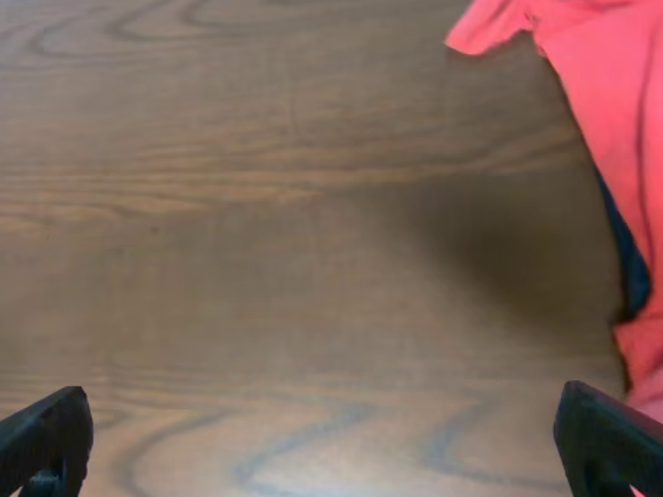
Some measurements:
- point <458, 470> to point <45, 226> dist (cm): 43
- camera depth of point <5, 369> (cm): 41
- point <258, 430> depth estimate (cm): 35
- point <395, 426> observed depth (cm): 34
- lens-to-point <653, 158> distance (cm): 34
